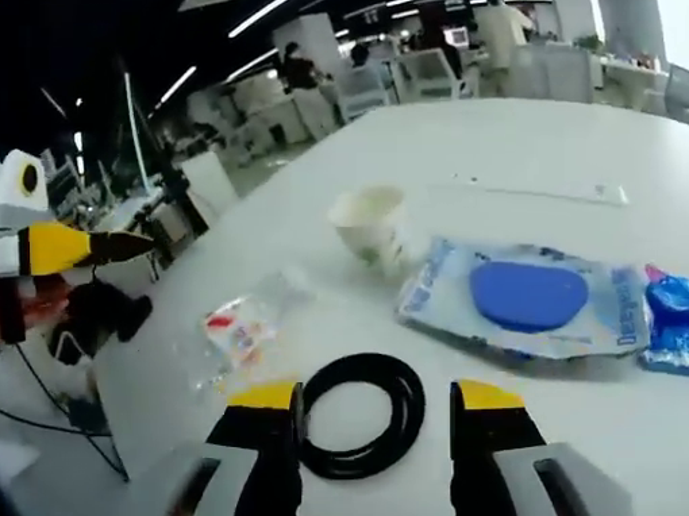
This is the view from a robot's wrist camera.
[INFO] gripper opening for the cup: 5.8 cm.
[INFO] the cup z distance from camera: 24.9 cm.
